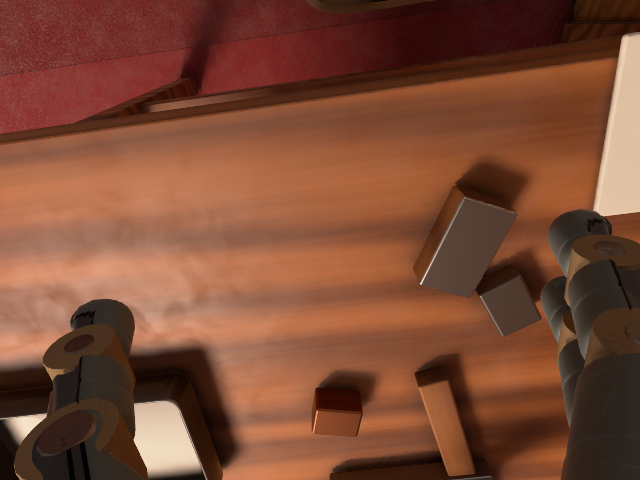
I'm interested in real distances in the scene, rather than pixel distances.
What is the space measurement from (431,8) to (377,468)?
32.99 inches

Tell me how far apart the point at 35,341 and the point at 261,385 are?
0.521ft

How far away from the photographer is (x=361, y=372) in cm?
31.3

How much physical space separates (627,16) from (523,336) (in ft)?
2.326

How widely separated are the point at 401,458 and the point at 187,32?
0.857 m

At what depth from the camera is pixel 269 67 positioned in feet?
2.945

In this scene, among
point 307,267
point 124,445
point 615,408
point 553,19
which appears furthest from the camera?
point 553,19

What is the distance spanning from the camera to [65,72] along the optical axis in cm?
89.6

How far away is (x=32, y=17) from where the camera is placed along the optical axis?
0.851m

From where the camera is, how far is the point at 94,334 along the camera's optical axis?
10.1 cm

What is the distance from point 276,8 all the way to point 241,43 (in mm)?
97

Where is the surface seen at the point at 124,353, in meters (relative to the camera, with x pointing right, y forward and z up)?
(-0.048, 0.105, -0.028)

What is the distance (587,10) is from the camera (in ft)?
2.679

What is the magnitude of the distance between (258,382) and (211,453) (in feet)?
0.236

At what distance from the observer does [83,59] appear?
2.909 feet

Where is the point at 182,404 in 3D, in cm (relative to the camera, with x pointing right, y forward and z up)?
(-9.2, 28.8, -11.0)

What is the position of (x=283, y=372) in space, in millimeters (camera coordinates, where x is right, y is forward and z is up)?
(-27, 312, -96)

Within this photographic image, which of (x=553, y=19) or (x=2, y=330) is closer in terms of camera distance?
(x=2, y=330)

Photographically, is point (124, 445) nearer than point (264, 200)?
Yes

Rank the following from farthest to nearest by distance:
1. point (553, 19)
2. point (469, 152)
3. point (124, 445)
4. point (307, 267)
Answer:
1. point (553, 19)
2. point (307, 267)
3. point (469, 152)
4. point (124, 445)

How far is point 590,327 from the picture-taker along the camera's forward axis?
74mm

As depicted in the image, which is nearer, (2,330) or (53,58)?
(2,330)

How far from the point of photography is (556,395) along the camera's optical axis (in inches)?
12.87
